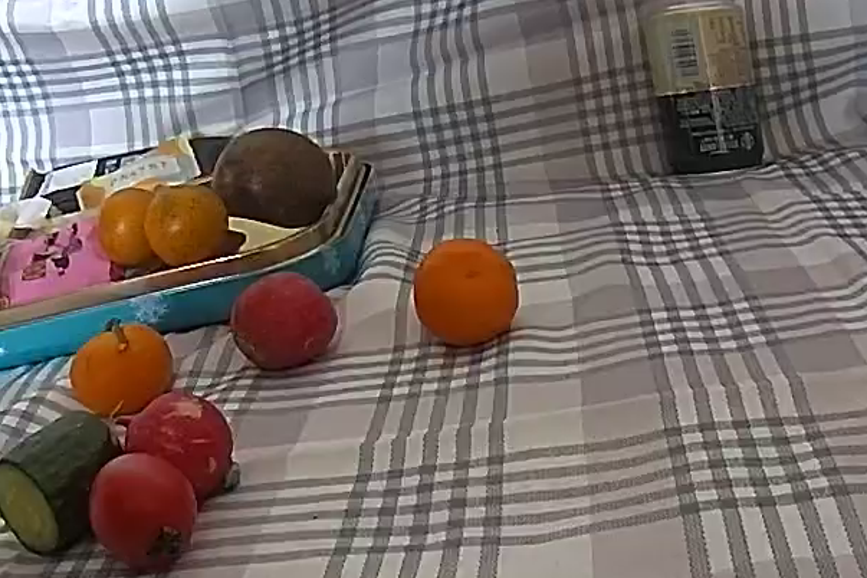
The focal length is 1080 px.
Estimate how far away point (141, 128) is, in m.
0.674
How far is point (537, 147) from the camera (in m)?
0.631
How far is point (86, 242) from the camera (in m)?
0.534
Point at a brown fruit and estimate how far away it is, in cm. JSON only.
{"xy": [278, 177], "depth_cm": 52.1}
